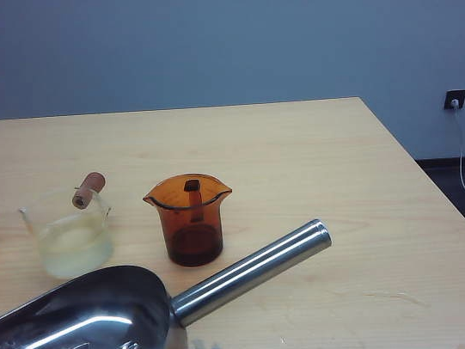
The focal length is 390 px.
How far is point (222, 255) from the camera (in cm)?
34.5
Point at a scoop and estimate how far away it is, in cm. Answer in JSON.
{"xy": [110, 307], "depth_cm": 25.4}
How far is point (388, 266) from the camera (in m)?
0.322
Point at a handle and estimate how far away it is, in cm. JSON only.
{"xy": [228, 284], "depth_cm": 22.6}
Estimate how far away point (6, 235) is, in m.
0.391
